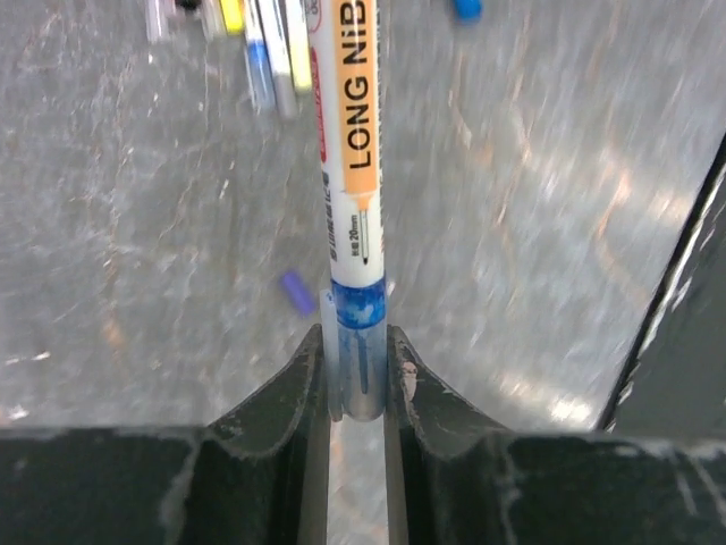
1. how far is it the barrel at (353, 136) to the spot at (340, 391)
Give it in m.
approximately 0.062 m
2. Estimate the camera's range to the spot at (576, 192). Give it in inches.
approximately 12.4 in
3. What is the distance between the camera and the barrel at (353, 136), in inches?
approximately 3.3 in
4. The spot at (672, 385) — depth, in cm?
approximately 31.4 cm
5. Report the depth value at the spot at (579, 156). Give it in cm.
approximately 31.3 cm
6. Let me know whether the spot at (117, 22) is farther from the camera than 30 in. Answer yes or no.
no
